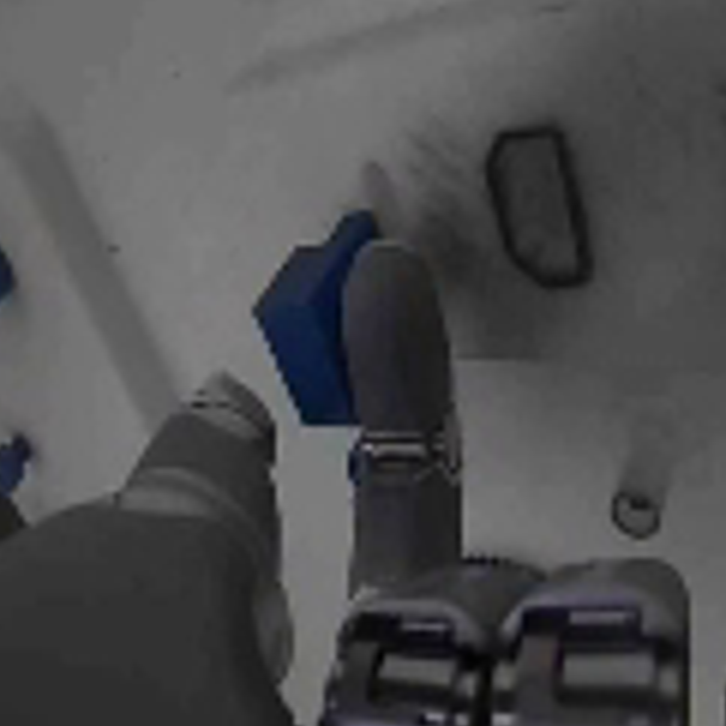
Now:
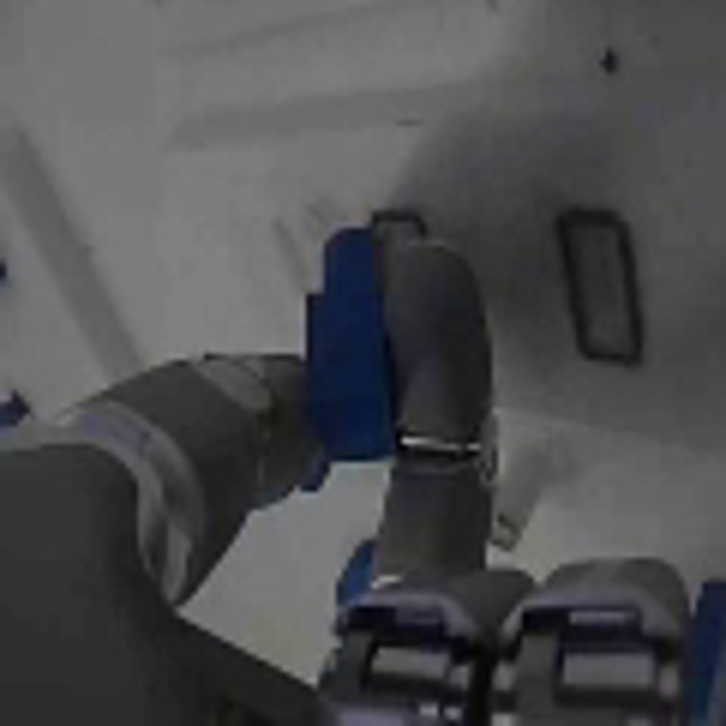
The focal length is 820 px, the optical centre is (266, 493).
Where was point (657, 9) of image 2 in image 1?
out of view
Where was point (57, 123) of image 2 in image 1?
[84, 93]
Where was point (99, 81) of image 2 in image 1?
[140, 30]
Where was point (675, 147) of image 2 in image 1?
out of view
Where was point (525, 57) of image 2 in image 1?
out of view
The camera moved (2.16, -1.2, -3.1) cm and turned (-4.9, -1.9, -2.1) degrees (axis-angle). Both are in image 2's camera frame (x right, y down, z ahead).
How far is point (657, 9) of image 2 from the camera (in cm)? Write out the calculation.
Match in image 1: out of view, so can't triangulate
Estimated depth ≈ 9.6 cm
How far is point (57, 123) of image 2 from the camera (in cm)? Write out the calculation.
Match in image 1: (84, 93)
Lens distortion: too large to triangulate
Estimated depth ≈ 20.1 cm
